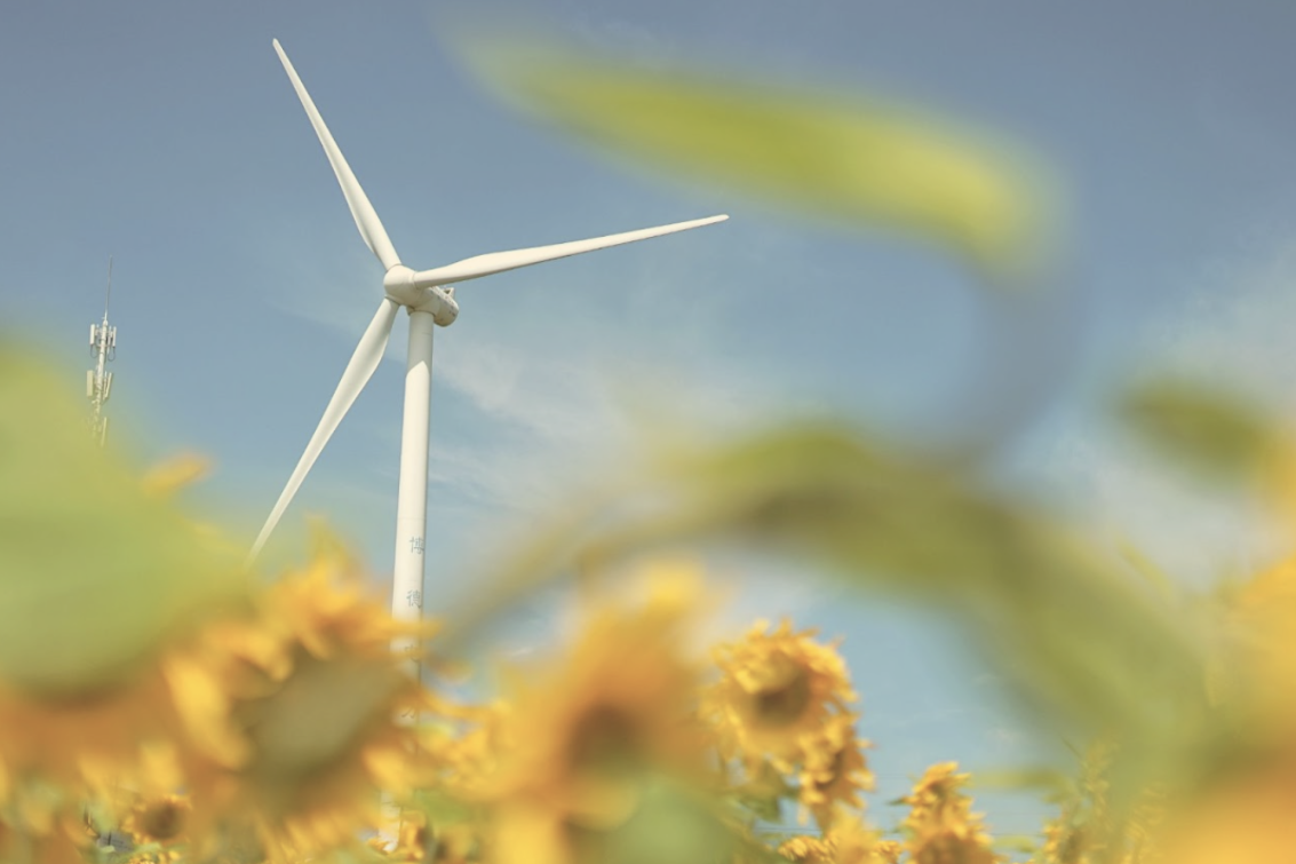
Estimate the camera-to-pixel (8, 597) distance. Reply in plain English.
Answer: It's about 57.3 centimetres away.
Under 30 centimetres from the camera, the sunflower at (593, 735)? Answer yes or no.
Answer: no
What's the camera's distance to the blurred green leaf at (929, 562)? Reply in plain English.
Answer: 48.4 centimetres, roughly.
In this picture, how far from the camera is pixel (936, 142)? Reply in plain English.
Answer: It's roughly 44.7 centimetres from the lens.
